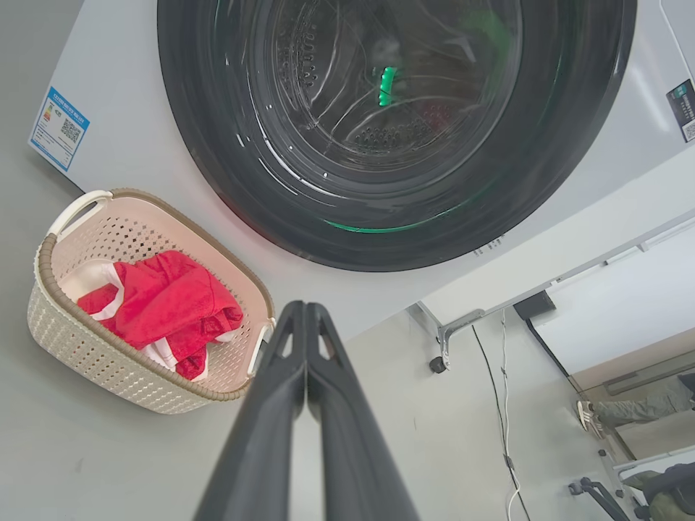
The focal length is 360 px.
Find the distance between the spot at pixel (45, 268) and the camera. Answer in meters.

0.284

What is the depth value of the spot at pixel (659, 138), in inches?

15.6

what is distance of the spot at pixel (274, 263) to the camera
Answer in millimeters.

525

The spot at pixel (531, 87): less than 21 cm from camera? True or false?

False

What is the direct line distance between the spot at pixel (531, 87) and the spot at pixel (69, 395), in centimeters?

58.7

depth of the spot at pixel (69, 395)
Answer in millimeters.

350

